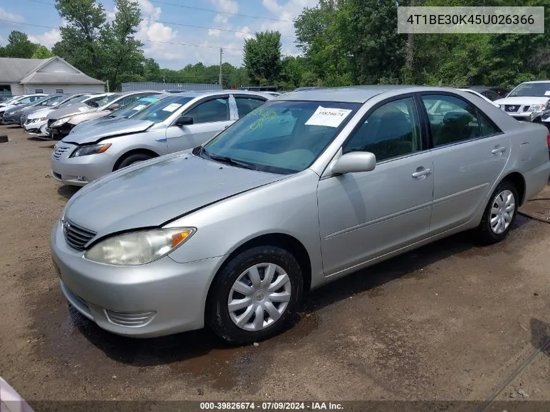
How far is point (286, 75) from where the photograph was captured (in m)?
47.1

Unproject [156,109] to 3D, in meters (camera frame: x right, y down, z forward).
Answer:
(-1.98, -1.62, 7.51)

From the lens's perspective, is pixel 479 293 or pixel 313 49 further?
pixel 313 49

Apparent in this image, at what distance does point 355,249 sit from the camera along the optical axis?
3403 mm

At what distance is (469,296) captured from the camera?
371 cm

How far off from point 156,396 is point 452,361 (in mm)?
1818

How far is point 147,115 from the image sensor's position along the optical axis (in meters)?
7.40

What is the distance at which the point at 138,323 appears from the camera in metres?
2.67

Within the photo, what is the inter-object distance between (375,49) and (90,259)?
32.1 m

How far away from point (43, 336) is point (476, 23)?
33.2m

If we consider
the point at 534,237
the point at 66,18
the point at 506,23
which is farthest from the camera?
the point at 66,18

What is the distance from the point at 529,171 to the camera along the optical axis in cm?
475

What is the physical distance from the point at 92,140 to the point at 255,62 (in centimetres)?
4109

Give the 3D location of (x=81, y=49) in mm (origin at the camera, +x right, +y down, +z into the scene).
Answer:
(-24139, -19542, 56419)

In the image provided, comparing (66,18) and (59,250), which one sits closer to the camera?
(59,250)

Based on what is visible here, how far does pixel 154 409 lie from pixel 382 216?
2082 mm

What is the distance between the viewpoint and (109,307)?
2.65 metres

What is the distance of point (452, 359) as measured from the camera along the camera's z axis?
2.87 meters

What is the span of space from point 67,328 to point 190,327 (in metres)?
1.14

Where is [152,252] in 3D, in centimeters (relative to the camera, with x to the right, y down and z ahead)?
(-71, 27, 263)

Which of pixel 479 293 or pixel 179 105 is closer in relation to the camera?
pixel 479 293

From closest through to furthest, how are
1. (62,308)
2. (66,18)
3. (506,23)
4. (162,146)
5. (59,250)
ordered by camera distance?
(59,250), (62,308), (162,146), (506,23), (66,18)

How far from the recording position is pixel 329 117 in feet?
11.8
